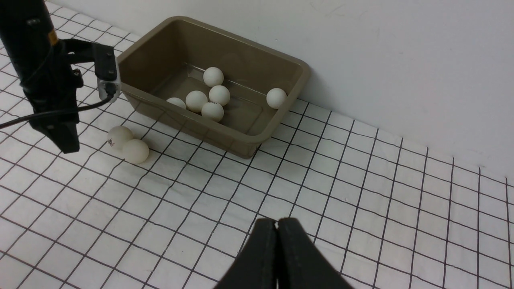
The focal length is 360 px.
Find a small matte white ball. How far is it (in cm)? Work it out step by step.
Position in the image: (213, 74)
Opposite edges: (203, 79), (222, 74)
Size in pixels = √((222 − 203)² + (79 − 74)²) = 20 px
Actual size ≈ 3.9 cm
Depth = focal length × actual size / size in pixels = 360 × 3.9 / 20 = 70.2 cm
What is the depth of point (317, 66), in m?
0.668
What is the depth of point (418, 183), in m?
0.633
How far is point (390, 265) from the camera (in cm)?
53.4
